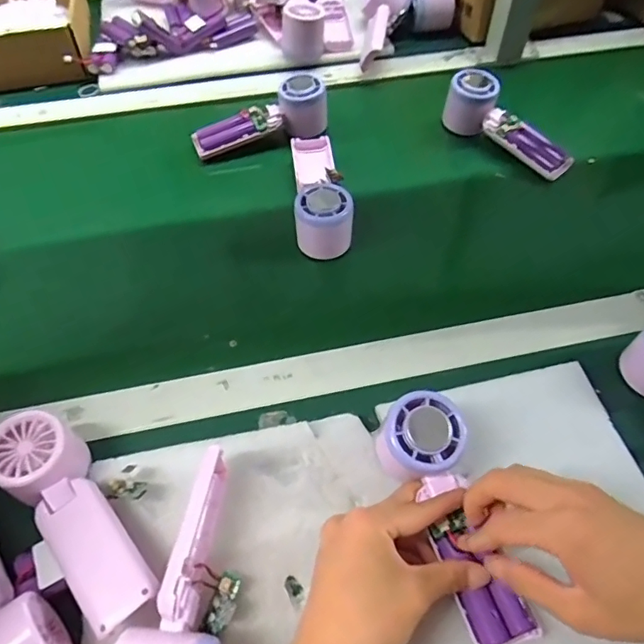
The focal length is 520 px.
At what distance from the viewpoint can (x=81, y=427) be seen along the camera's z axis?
16.68 inches

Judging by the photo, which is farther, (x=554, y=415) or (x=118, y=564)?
(x=554, y=415)

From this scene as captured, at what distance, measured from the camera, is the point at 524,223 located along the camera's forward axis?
628 millimetres

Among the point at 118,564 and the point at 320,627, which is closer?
the point at 320,627

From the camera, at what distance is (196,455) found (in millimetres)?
399

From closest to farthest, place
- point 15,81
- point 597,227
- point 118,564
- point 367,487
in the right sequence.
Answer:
point 118,564 → point 367,487 → point 597,227 → point 15,81

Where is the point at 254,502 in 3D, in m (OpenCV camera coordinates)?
(-0.049, 0.132, 0.383)

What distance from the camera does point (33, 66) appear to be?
0.677 meters

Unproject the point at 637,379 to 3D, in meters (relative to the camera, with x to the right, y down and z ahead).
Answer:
(0.259, 0.047, 0.430)

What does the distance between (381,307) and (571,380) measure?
439mm

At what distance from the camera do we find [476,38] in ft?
2.389

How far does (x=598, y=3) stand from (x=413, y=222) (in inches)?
16.70

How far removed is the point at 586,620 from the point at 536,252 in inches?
17.22

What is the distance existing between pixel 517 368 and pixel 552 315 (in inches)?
2.71

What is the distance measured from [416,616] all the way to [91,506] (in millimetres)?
219

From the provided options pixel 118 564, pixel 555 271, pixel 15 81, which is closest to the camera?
pixel 118 564

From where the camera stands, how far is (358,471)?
15.53 inches

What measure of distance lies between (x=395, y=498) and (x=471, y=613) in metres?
0.081

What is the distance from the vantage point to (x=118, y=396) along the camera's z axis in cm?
44.7

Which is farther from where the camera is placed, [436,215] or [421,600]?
[436,215]

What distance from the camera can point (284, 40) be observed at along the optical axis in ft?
2.306

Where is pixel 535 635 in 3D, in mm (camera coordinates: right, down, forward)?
(132, 194, 324)

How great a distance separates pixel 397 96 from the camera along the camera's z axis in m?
0.695
